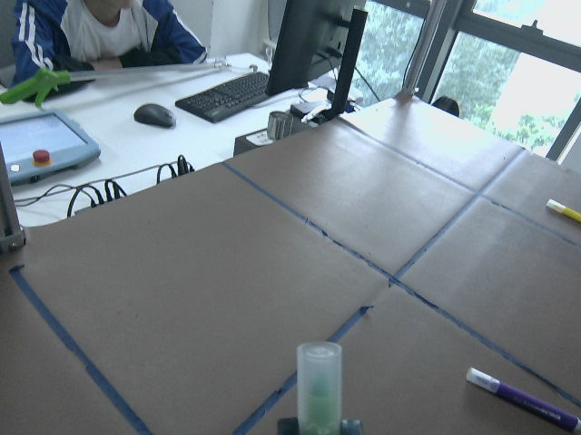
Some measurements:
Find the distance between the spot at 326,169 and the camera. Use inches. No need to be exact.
About 35 inches
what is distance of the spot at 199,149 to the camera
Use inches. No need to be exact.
About 41 inches
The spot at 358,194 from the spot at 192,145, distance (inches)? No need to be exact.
About 18 inches
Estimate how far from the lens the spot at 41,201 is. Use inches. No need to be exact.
About 31 inches
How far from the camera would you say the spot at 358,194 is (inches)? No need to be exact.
About 33 inches
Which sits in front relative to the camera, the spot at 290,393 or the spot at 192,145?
The spot at 290,393
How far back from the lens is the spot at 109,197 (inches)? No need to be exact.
About 29 inches
